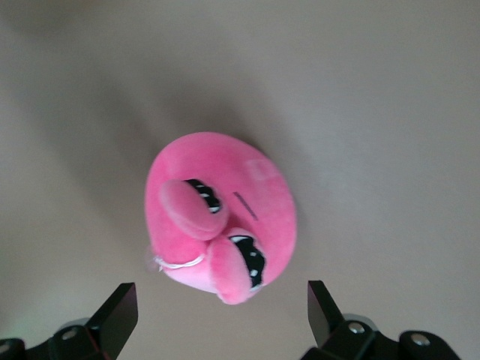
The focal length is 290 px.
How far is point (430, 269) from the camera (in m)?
0.373
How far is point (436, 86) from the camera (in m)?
0.336
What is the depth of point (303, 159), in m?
0.372
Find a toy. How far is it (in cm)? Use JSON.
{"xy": [220, 208], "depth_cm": 23.8}
